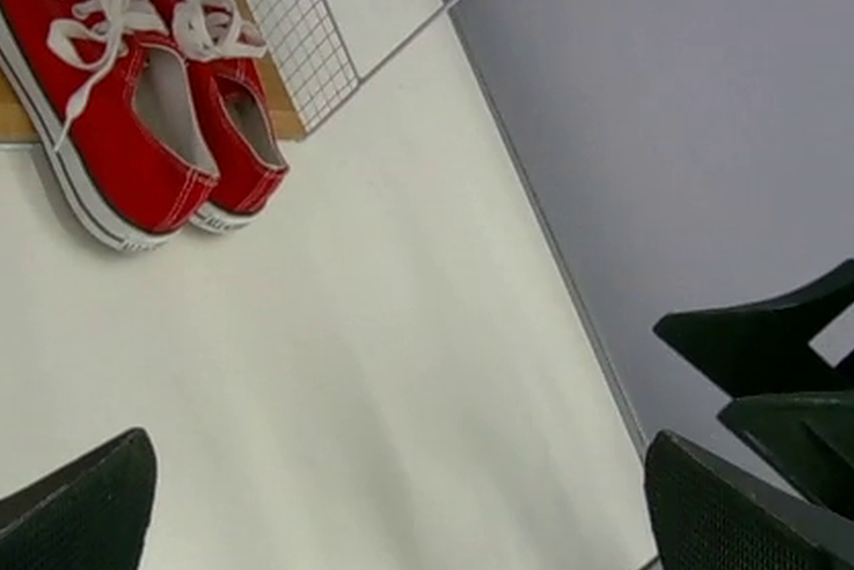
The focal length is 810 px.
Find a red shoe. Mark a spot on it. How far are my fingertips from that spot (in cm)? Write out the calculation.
Where the fingertips would meet: at (397, 443), depth: about 14.9 cm
Red shoe: at (93, 62), depth: about 43.9 cm
Forward = object depth - fingertip depth = 43.9 - 14.9 = 29.0 cm
Right of the fingertips: about -17.4 cm
Down from the fingertips: about -17.3 cm
Total distance = sqrt(forward^2 + right^2 + down^2) = sqrt(29.0^2 + (-17.4)^2 + (-17.3)^2) = 38.0 cm
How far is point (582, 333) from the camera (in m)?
0.839
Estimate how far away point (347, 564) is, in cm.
51.0
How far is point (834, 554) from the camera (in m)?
0.086
